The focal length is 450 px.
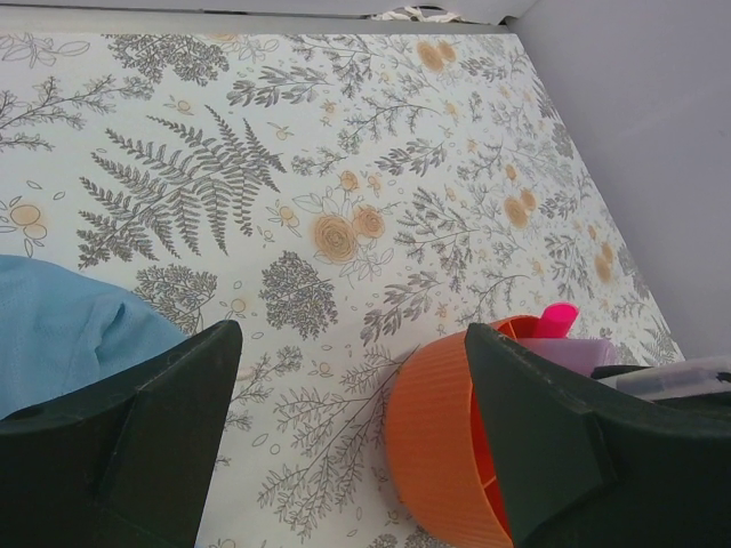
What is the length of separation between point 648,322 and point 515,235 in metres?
0.294

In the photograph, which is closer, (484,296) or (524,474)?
(524,474)

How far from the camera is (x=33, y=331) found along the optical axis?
0.650ft

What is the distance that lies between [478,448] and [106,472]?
0.247 m

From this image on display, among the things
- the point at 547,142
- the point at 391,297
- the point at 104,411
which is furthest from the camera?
the point at 547,142

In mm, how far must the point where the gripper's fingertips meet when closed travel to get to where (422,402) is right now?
141

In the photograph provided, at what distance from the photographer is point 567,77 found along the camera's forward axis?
26.68 inches

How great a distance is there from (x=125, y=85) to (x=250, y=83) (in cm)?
9.3

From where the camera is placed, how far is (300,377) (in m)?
0.294

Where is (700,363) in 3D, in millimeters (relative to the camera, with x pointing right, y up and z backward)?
(118, -29, -152)

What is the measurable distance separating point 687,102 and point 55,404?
76.2cm

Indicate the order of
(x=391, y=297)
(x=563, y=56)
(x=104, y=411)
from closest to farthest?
(x=104, y=411) → (x=391, y=297) → (x=563, y=56)

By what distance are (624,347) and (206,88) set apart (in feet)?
1.837

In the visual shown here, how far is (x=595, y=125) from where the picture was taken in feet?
2.209

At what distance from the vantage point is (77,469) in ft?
0.207

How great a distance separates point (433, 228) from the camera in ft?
1.370

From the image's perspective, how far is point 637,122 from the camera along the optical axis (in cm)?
63.8

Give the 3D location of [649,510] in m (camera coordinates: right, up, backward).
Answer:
(0.040, -0.032, -0.060)

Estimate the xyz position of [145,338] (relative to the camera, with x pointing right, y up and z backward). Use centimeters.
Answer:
(-10.4, -3.0, -21.9)

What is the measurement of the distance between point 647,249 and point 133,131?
713 millimetres

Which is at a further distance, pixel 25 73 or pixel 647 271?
pixel 647 271

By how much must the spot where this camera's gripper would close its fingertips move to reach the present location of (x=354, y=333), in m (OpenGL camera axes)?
(0.000, -0.023, -0.180)

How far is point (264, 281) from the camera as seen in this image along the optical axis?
30.0 cm

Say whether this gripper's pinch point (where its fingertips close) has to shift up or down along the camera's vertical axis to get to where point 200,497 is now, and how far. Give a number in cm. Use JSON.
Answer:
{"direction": "down", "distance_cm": 3.8}

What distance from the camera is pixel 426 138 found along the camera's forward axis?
1.491 ft

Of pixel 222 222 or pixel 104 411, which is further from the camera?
pixel 222 222

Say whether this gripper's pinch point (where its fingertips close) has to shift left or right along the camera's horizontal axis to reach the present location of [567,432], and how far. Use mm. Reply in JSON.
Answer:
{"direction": "right", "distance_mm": 39}
